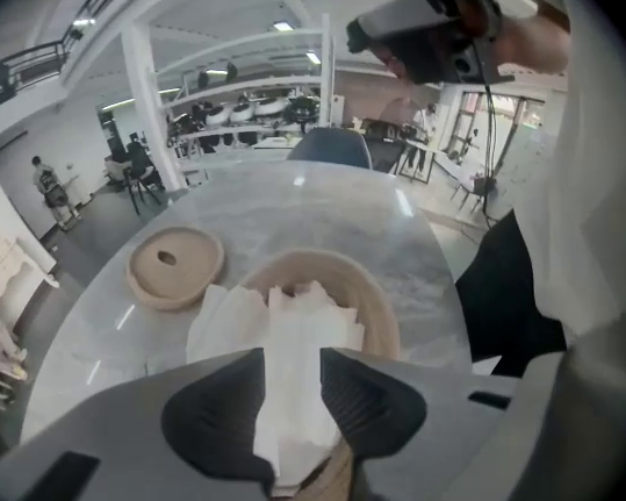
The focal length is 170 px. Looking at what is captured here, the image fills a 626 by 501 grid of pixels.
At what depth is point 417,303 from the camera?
23.5 centimetres

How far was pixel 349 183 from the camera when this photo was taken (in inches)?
21.11

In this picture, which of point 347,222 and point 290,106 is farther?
point 290,106

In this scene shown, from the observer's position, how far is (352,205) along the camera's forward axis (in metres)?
0.43

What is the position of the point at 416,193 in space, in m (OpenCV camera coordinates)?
(1.686, -0.937, 2.650)

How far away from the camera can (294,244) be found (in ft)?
1.03

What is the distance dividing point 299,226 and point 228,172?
44.9 centimetres

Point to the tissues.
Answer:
[296, 320]

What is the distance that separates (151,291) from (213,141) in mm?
2936

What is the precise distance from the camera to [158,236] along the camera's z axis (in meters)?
0.29

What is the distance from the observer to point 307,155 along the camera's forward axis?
89.1 cm

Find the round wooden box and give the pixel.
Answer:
(383,315)

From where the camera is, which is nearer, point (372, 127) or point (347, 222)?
point (347, 222)

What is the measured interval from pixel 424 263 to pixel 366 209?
7.31 inches

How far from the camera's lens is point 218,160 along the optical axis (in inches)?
79.17

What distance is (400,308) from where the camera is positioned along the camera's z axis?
22.8cm

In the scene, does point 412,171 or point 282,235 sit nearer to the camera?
point 282,235

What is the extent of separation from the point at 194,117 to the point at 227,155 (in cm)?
69.8

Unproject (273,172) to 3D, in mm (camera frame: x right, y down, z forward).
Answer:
(-134, -277, 585)
